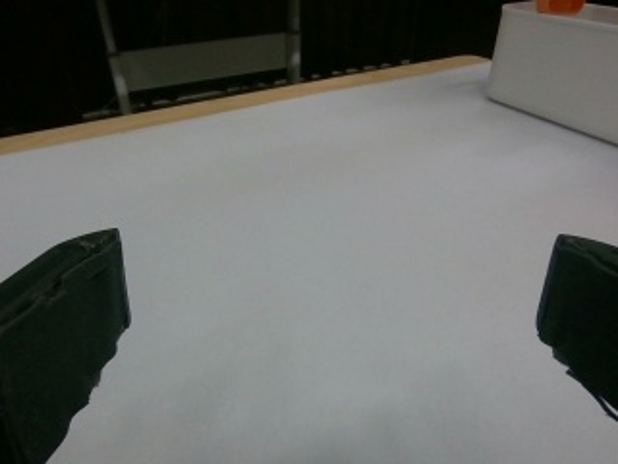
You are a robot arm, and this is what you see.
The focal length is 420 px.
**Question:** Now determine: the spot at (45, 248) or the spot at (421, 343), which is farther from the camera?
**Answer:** the spot at (45, 248)

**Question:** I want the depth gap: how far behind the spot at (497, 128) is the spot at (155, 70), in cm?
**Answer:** 121.6 cm

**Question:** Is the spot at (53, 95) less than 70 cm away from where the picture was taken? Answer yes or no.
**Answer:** no

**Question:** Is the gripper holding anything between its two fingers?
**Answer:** No, the space between the fingers is empty.

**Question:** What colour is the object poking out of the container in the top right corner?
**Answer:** It is bright orange.

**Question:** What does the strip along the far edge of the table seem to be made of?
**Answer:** Light-coloured wood

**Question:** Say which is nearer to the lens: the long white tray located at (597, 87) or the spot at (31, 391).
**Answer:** the spot at (31, 391)

